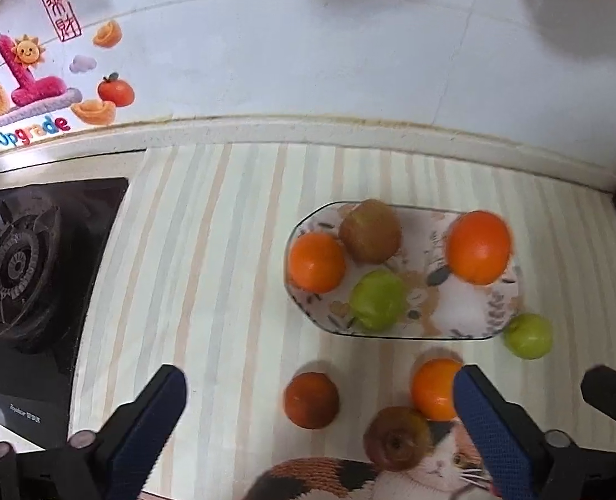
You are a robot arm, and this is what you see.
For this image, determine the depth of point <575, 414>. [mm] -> 297
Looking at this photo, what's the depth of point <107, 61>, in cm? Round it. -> 35
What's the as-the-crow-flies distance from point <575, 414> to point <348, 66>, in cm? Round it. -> 52
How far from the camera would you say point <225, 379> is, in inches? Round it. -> 13
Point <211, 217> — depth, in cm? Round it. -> 43
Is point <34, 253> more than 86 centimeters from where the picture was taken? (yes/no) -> no
